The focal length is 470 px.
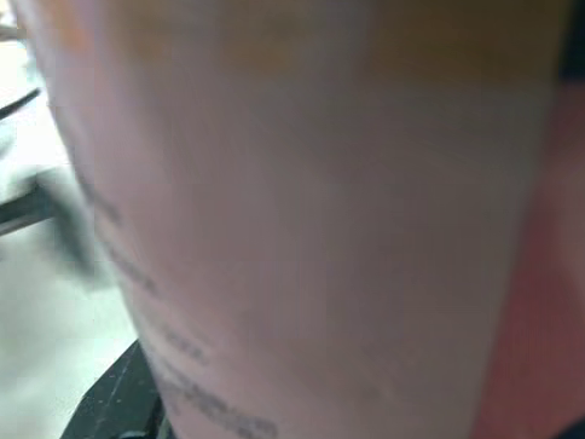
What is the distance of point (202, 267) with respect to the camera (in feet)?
0.162

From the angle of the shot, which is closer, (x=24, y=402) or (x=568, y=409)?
(x=568, y=409)

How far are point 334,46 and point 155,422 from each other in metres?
0.051

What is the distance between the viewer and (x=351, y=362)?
0.154ft

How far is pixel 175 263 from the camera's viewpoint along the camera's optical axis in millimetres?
51

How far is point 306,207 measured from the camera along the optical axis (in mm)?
43

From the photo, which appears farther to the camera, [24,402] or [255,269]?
[24,402]

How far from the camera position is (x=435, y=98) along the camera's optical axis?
0.038 m

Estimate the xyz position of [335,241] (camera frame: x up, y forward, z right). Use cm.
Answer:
(-0.2, 4.3, 0.4)

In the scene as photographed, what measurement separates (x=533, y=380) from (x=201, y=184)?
0.127 ft

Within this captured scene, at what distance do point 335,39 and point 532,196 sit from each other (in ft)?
0.070

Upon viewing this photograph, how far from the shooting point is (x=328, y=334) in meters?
0.046

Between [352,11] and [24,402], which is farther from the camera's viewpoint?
[24,402]

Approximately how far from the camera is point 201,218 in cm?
4.7

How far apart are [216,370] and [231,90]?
31mm

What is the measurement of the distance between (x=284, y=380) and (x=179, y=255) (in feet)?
0.056

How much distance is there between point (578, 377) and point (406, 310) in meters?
0.021

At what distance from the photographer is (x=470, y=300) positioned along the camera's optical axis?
4.3 cm

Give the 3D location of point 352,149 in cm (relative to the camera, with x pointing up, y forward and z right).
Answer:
(0.6, 4.0, 0.5)

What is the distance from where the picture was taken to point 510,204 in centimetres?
4.0

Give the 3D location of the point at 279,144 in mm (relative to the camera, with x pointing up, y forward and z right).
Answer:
(6, 42, -1)
